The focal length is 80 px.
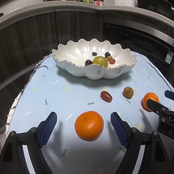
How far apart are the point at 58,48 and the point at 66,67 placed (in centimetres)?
14.9

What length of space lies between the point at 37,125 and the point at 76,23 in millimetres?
618

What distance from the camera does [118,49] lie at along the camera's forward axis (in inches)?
12.37

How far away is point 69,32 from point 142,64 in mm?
486

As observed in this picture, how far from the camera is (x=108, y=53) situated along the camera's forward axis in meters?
0.318

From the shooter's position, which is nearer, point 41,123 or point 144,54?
point 41,123

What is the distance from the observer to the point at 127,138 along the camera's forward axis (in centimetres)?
6.0

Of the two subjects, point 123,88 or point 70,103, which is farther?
point 123,88

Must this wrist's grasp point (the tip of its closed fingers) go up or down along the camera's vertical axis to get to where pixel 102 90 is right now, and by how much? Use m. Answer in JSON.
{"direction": "up", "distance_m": 0.033}

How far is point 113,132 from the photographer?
0.412 ft

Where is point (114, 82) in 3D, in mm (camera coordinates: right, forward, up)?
(79, 224, 12)

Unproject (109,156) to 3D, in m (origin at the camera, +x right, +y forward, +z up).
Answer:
(0.038, 0.093, -0.110)

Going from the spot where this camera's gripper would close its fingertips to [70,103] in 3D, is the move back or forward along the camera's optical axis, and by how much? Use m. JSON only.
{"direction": "forward", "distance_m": 0.043}

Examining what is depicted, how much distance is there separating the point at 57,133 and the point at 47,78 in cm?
16.9

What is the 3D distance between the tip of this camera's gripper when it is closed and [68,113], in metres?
0.042

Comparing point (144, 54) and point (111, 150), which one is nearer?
point (111, 150)

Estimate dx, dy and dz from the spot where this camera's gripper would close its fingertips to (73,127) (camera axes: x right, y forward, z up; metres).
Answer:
(-0.017, 0.004, -0.031)

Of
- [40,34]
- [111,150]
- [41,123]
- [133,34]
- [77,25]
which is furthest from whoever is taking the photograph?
[77,25]

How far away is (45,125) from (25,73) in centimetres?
50.2

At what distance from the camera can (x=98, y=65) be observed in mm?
153

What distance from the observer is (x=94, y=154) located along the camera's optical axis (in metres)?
0.096

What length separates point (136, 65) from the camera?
316mm

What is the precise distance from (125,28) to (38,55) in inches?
24.61

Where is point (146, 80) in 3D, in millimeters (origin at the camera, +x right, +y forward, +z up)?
(214, 236, 24)

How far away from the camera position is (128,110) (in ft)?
0.522

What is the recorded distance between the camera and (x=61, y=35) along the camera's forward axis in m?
0.448

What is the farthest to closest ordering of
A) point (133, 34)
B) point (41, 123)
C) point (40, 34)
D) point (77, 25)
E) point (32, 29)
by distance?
point (77, 25) → point (133, 34) → point (40, 34) → point (32, 29) → point (41, 123)
